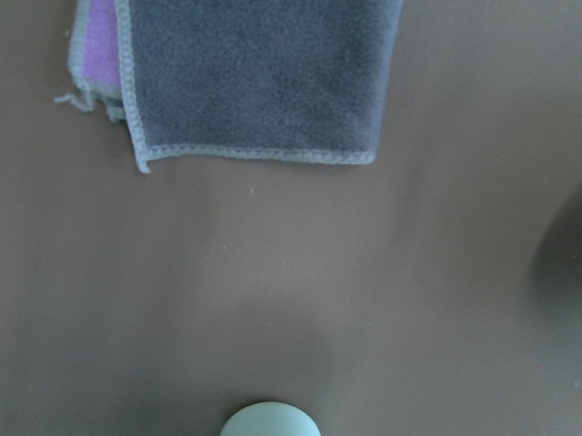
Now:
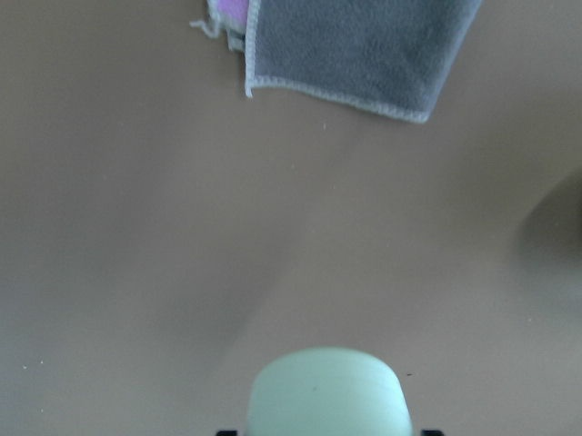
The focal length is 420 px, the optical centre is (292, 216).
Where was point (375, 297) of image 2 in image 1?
[369, 394]
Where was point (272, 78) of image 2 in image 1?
[172, 146]
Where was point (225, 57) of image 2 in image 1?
[111, 132]
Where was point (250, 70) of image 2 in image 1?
[139, 140]
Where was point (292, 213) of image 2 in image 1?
[238, 306]
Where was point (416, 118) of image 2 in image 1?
[358, 160]
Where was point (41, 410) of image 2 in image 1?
out of view
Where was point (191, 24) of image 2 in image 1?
[56, 100]
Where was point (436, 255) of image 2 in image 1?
[432, 326]
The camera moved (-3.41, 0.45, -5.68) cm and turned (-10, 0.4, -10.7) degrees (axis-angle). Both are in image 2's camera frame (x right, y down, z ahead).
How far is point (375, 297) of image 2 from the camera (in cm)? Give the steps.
Match in image 1: (369, 394)
Lens distortion: small
Corrected for the turn = (369, 394) rotated by (10, -0.4, 10.7) degrees = (336, 323)
Disparity in x = 336 − 375 = -39 px
Pixels from centre = 336 − 292 = 44 px
Depth = (focal length × move right − pixels from centre × move ahead) / disparity = (420 × (-3.41) − 44 × (-5.68)) / (-39) = (-1432.2 − (-249.92)) / (-39) = -1182.28 / (-39) = 30.3 cm
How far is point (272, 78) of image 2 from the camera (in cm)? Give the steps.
Match in image 1: (172, 146)
Lens distortion: small
Corrected for the turn = (172, 146) rotated by (10, -0.4, 10.7) degrees = (186, 45)
Disparity in x = 186 − 272 = -86 px
Pixels from centre = 186 − 292 = -106 px
Depth = (focal length × move right − pixels from centre × move ahead) / disparity = (420 × (-3.41) − (-106) × (-5.68)) / (-86) = (-1432.2 − 602.08) / (-86) = -2034.28 / (-86) = 23.7 cm
